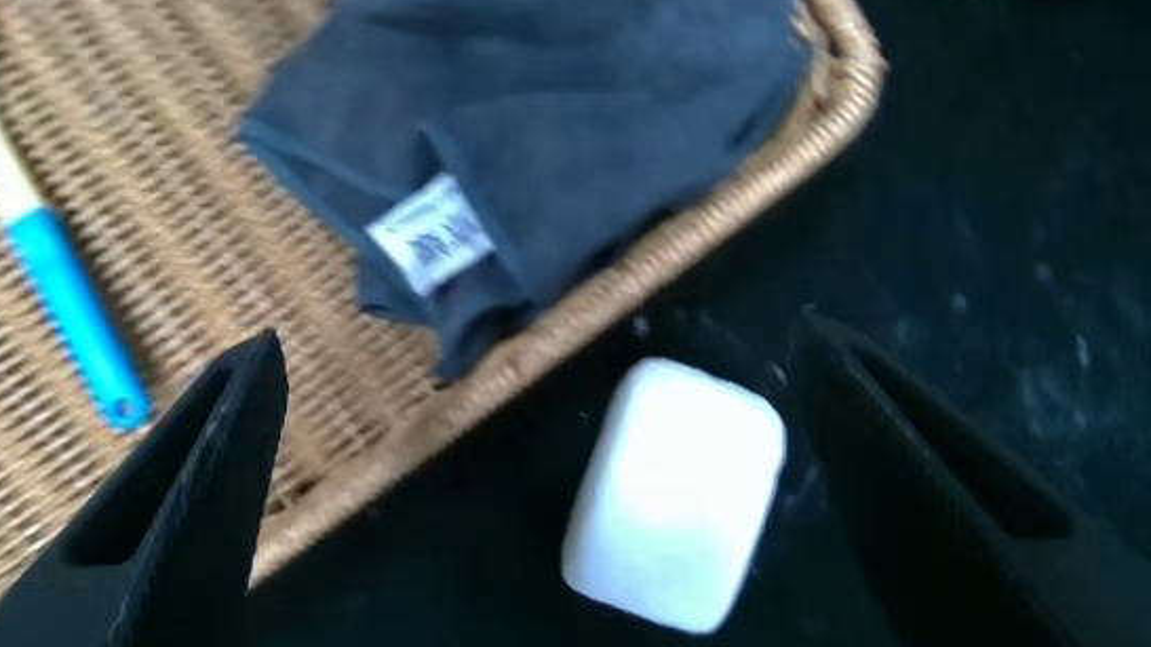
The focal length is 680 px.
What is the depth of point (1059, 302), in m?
0.27
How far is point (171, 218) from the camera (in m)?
0.23
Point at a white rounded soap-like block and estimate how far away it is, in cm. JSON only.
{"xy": [688, 456], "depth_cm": 23.0}
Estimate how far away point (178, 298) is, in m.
0.23
